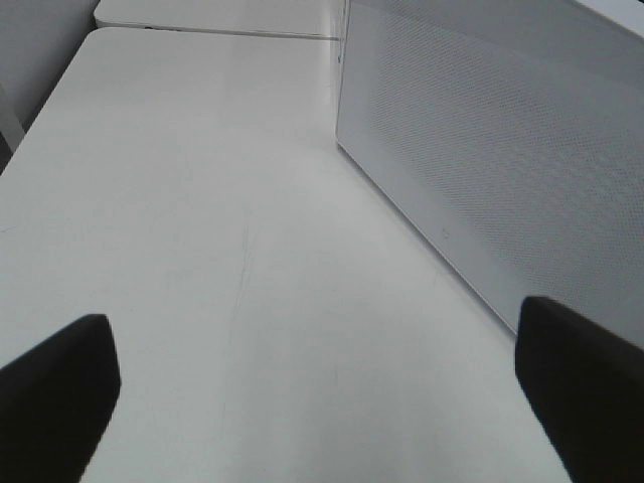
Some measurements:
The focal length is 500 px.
**Camera-to-point at 340,417 range? Answer in inches.**
13.7

**Please tell me the depth of the point at 389,431 as seen from the camera. Answer in inches.**
13.5

**Find the distance between the point at 419,384 and the point at 329,54. Answer in inches.**
18.1

**i need the depth for the point at 419,384
Answer in inches.**
14.4

**Estimate the real-world distance between the point at 340,417 and the point at 174,353. Answer in inches.**
5.2

**Give me the range from the camera to the point at 174,353. Answer in inches.**
14.8

